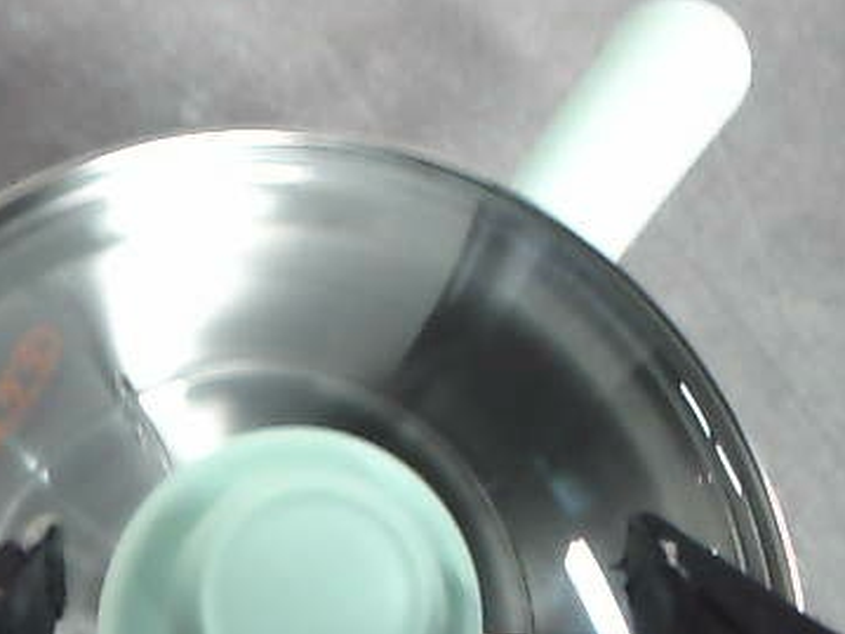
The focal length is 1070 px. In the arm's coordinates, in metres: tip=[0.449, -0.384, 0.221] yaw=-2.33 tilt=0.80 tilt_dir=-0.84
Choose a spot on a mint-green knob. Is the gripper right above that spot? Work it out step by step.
Mint-green knob: pixel (288, 613)
Spot straight below the gripper: (353, 553)
Offset right in the image ≈ -0.007 m
Offset up in the image ≈ -0.008 m
Image right, in the arm's axes = (cos(yaw), sin(yaw)) = (cos(-2.33), sin(-2.33)) = (-0.688, -0.725)
Image up, in the arm's axes = (-sin(yaw), cos(yaw)) = (0.725, -0.688)
Move = offset right · image right + offset up · image up = -0.007 · (-0.688, -0.725) + (-0.008) · (0.725, -0.688) = (-0.001, 0.011) m
Goal = tip + move = (0.449, -0.384) + (-0.001, 0.011) = (0.448, -0.373) m
Length of the move = √((-0.001)² + 0.011²) = 0.011 m
Lined up (within 0.02 m)? 0.011 < 0.02, so yes
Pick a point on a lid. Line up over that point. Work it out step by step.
Lid: pixel (173, 295)
Spot straight below the gripper: (353, 553)
Offset right in the image ≈ -0.026 m
Offset up in the image ≈ 0.051 m
Image right, in the arm's axes = (cos(yaw), sin(yaw)) = (cos(-2.33), sin(-2.33)) = (-0.688, -0.725)
Image up, in the arm's axes = (-sin(yaw), cos(yaw)) = (0.725, -0.688)
Move = offset right · image right + offset up · image up = -0.026 · (-0.688, -0.725) + 0.051 · (0.725, -0.688) = (0.055, -0.016) m
Goal = tip + move = (0.449, -0.384) + (0.055, -0.016) = (0.504, -0.400) m
Length of the move = √(0.055² + (-0.016)²) = 0.057 m
Lined up to begin with (within 0.02 m)? 0.057 ≥ 0.02, so no
